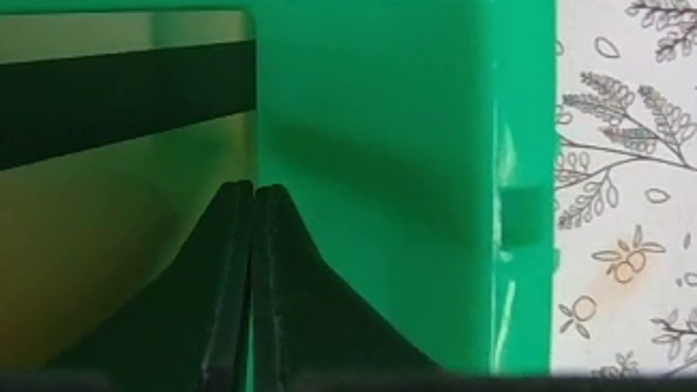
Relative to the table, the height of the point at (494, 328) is 3in.
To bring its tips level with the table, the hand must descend 1in.
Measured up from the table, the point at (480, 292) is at 3in.
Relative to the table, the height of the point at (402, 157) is 2in.
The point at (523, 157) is 3in above the table.
